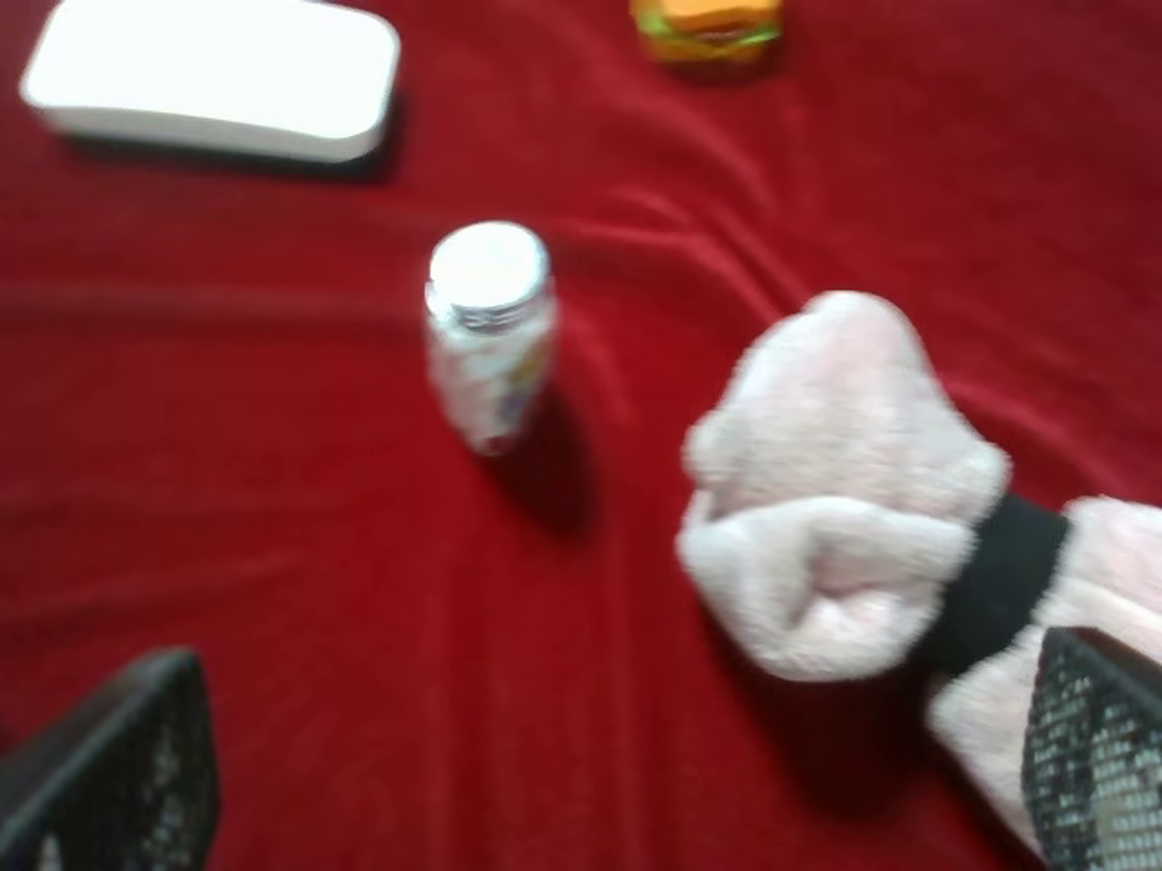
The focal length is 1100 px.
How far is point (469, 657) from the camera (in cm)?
35.6
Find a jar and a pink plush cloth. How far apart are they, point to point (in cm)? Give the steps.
Jar: pixel (491, 280), depth ≈ 31.5 cm
Pink plush cloth: pixel (845, 481), depth ≈ 30.9 cm
Offset across the image ≈ 11.5 cm
Depth offset = 31.5 − 30.9 = 0.6 cm
Distance = √(offset across the image² + depth offset²) = √(11.5² + 0.6²) = 11.5 cm
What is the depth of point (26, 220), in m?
0.414
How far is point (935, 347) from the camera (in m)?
0.416
